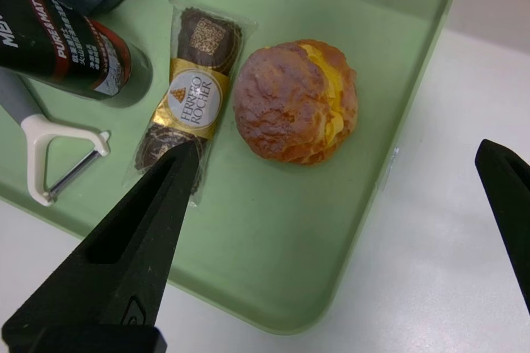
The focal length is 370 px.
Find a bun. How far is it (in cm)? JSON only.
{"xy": [290, 103], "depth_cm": 19.2}
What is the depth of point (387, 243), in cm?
23.7
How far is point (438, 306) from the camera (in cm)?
23.0
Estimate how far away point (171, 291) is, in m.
0.26
